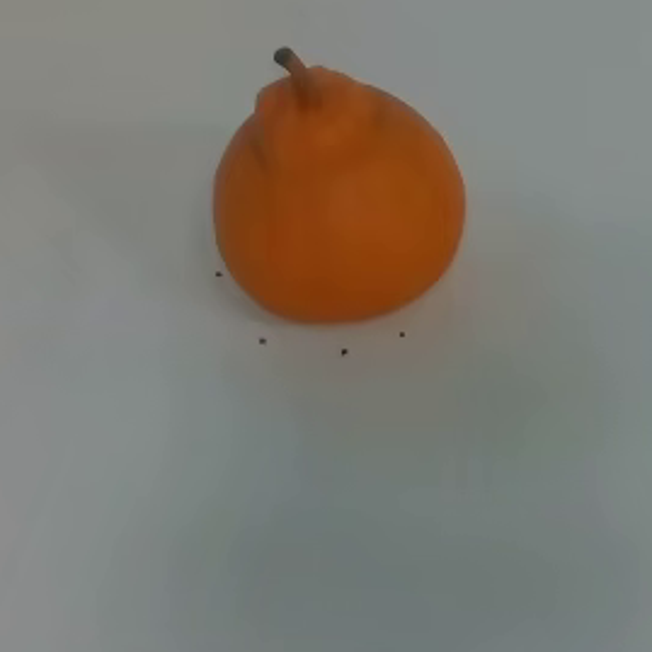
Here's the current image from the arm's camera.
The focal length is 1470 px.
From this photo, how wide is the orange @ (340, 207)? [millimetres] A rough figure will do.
83 millimetres
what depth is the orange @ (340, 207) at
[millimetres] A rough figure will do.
464 millimetres
